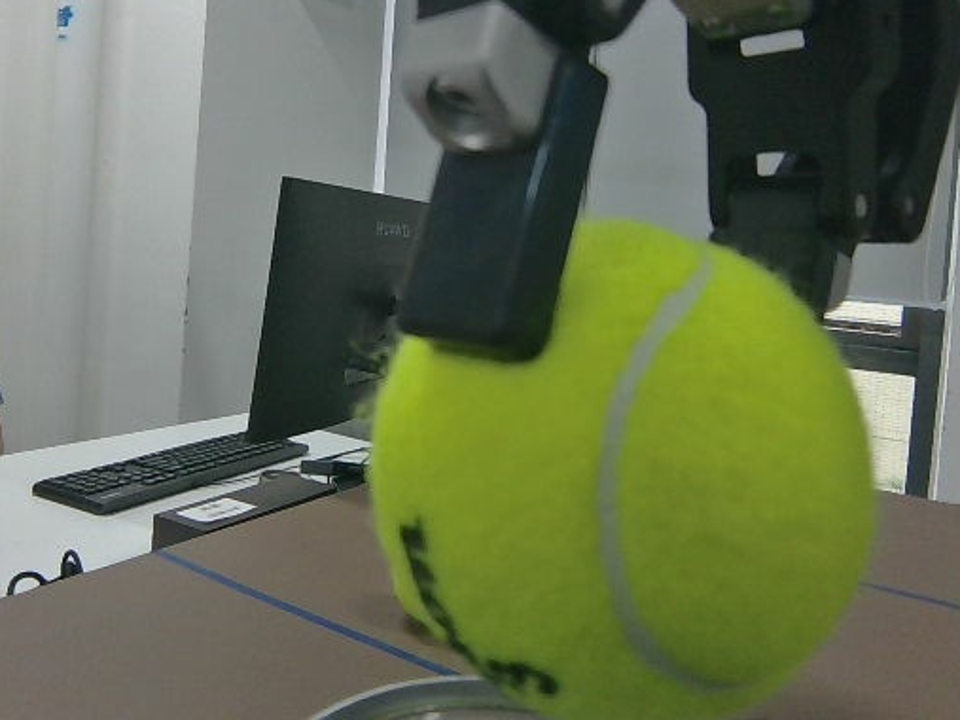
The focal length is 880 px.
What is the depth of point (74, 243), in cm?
243.8
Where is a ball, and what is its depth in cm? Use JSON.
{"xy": [625, 516], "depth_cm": 10.9}
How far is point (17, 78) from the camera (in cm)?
246.4
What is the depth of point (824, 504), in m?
0.11
